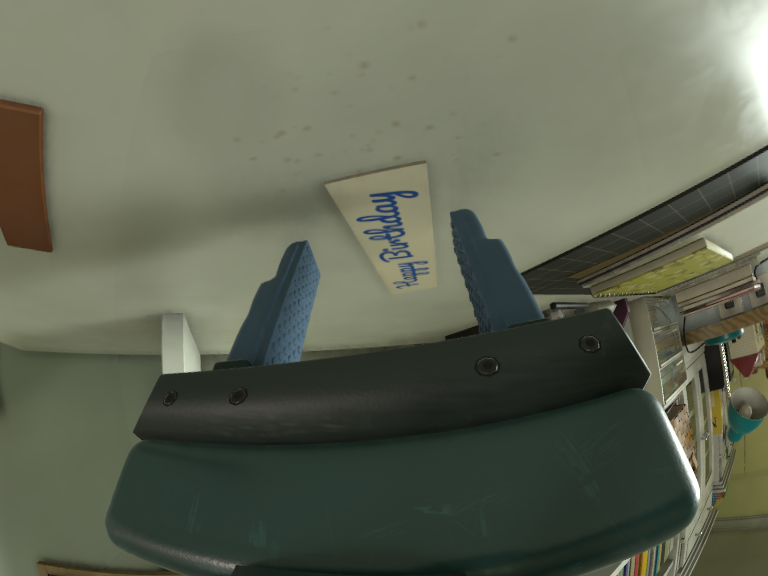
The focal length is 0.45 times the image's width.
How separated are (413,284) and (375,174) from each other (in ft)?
0.52

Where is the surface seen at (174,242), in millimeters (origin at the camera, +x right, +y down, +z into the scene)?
(-106, -23, 151)

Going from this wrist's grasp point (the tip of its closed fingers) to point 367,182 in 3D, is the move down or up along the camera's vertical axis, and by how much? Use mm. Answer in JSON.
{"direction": "up", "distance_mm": 22}

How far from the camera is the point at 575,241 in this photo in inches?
9.08

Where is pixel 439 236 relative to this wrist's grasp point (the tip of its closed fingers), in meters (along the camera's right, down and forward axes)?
(0.033, -0.010, 0.043)

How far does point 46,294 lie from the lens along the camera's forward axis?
17.3cm

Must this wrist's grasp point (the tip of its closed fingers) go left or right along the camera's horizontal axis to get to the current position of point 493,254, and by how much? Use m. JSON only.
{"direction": "right", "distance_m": 0.037}

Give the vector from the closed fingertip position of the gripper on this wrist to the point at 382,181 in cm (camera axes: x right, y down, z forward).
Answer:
(0.0, -2.3, -2.0)

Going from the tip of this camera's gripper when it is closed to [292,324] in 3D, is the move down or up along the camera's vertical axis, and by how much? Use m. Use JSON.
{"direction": "down", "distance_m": 0.032}

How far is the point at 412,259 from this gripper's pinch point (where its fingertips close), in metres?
0.07

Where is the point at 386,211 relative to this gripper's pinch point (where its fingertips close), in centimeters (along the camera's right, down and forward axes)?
(0.2, -1.6, 0.4)

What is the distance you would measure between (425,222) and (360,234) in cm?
3.4

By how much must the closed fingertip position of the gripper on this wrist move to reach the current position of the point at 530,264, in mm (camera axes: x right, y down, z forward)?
(125, 0, 121)

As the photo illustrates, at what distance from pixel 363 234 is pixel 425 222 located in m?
0.03

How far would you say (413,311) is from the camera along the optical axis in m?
0.39

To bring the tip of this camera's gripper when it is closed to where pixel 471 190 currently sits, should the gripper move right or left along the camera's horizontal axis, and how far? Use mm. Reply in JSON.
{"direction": "right", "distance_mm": 41}

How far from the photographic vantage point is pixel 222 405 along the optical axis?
0.06 meters

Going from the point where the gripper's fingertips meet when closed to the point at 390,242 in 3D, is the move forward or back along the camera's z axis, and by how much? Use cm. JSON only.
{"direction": "forward", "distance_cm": 3.9}

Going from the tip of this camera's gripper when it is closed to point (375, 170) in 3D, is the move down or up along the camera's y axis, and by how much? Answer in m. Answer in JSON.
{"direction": "up", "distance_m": 0.025}

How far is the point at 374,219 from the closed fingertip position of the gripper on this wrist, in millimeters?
17
